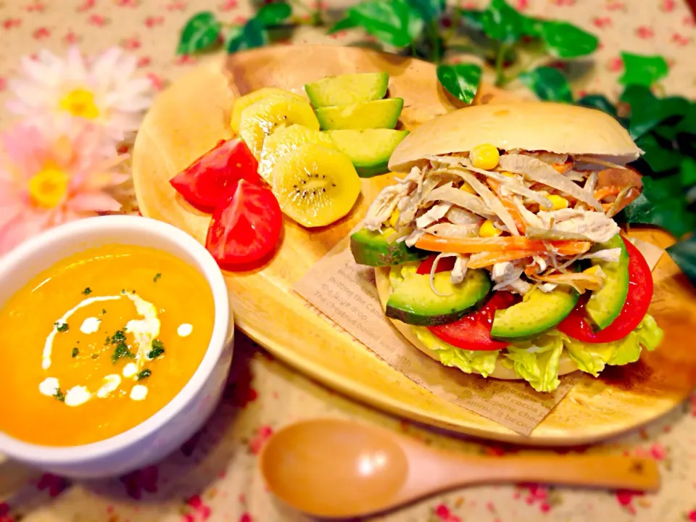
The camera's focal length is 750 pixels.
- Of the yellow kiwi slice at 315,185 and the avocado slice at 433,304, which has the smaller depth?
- The avocado slice.
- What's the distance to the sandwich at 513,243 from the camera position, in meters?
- 0.30 meters.
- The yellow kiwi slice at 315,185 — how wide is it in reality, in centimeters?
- 4 centimeters.
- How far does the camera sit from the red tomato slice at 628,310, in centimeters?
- 31 centimeters.
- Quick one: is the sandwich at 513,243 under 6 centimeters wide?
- No.
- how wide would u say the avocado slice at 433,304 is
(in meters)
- 0.02 meters.
